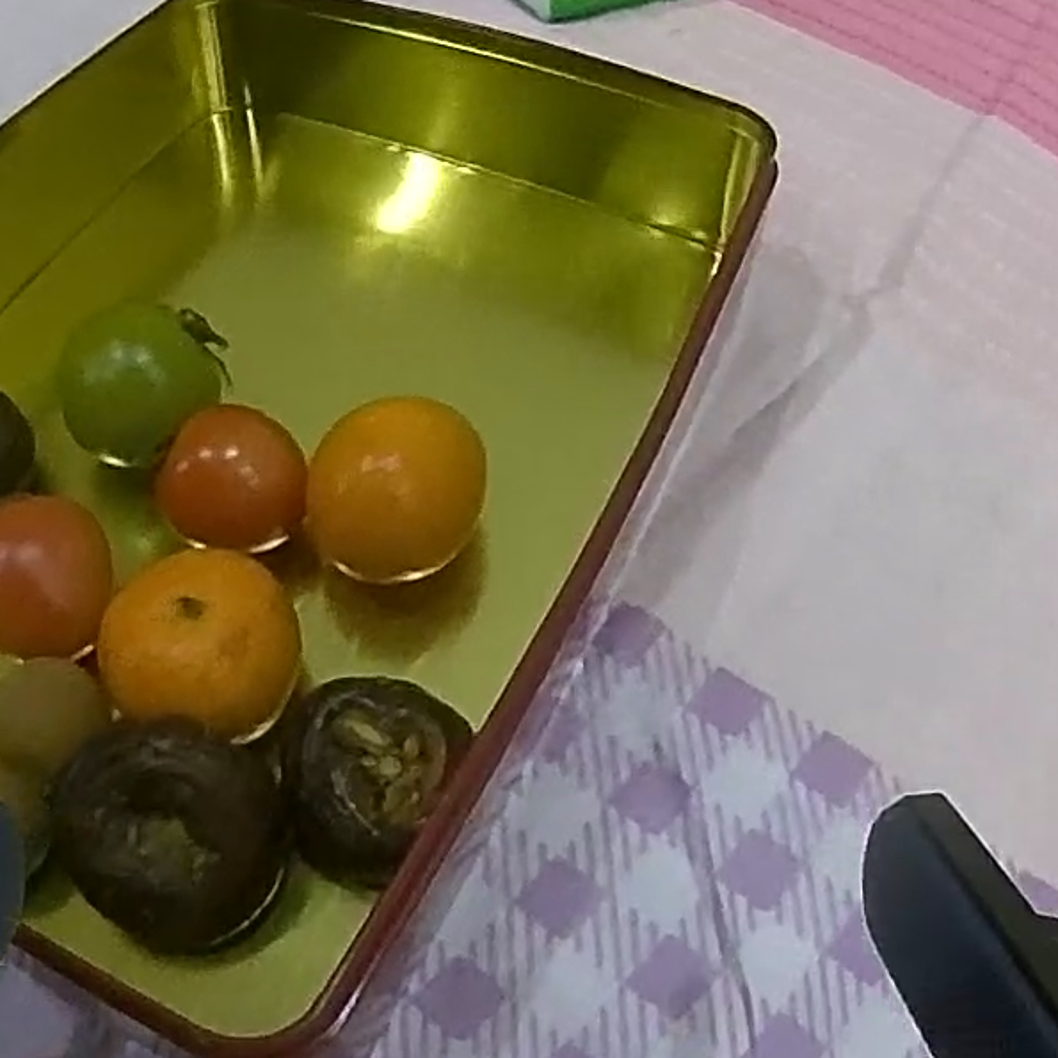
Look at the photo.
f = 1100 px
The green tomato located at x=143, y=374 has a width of 3.8 cm.
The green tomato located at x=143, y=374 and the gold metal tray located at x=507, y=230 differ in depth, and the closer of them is the green tomato.
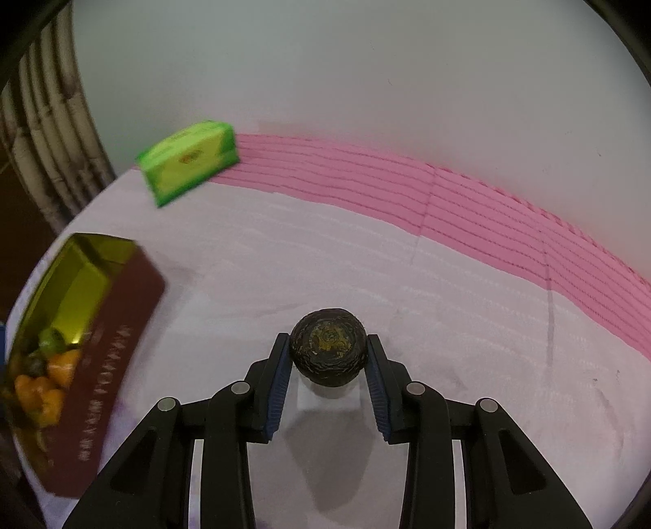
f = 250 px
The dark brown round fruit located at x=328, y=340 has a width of 3.5 cm.
